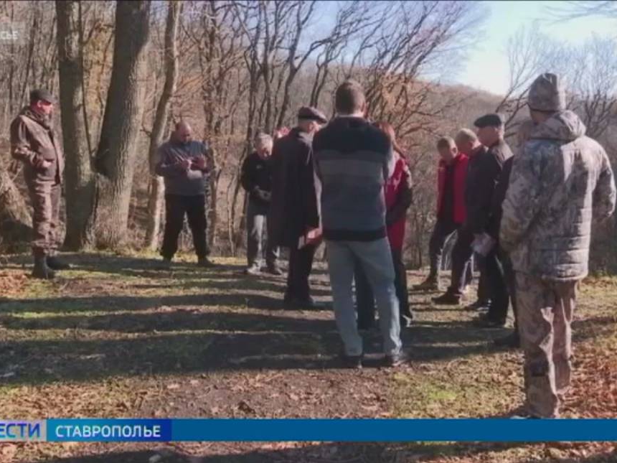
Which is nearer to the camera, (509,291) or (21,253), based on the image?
(509,291)

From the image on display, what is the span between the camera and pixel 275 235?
7.01 m

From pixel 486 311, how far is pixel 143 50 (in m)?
7.05

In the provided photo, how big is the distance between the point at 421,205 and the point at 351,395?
3018cm

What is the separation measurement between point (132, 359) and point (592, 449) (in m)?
3.20

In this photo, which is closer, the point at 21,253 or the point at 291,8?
the point at 21,253

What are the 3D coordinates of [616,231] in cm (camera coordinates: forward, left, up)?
(4033, -1711, 0)

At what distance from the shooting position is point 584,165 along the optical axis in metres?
4.10

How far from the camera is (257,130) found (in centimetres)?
3205

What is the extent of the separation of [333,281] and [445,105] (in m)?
27.3

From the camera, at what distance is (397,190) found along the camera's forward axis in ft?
20.0

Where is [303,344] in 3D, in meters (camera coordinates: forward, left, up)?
(5.84, 0.04, -0.89)

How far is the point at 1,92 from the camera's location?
26025 mm

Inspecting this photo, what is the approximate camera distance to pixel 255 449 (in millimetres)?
4116

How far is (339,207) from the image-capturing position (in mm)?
5101

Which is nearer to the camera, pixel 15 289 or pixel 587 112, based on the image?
pixel 15 289

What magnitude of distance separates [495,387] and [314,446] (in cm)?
151

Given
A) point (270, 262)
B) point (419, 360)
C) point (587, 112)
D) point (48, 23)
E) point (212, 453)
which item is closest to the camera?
point (212, 453)

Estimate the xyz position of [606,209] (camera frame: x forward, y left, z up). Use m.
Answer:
(4.48, -1.84, 0.13)

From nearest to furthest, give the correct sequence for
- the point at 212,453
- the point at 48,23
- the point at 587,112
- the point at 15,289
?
1. the point at 212,453
2. the point at 15,289
3. the point at 48,23
4. the point at 587,112

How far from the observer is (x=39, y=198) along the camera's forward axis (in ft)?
25.1

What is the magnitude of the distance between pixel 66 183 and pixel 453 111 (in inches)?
937

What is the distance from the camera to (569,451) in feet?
13.4
